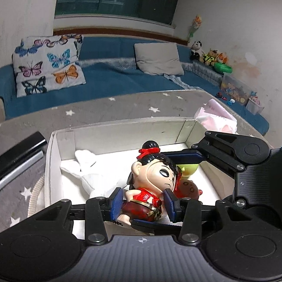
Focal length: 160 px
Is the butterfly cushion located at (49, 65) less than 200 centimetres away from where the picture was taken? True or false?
True
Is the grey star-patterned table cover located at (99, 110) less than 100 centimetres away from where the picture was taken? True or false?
True
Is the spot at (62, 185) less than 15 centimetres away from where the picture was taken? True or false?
False
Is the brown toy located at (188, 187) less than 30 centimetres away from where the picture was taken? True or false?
True
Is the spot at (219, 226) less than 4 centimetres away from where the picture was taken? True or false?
False
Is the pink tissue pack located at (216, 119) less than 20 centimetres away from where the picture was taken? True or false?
False
